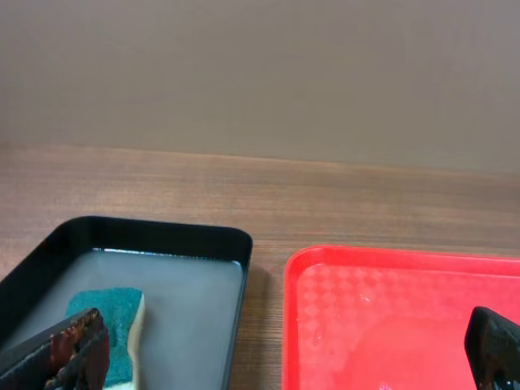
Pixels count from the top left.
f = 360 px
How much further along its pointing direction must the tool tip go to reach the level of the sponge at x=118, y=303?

about 14.0cm

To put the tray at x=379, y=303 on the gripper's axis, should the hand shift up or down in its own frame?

down

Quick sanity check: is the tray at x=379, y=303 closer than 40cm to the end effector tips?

yes

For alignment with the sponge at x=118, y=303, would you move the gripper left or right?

left

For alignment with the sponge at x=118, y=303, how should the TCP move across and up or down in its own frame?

left by 13.0cm and down by 11.9cm

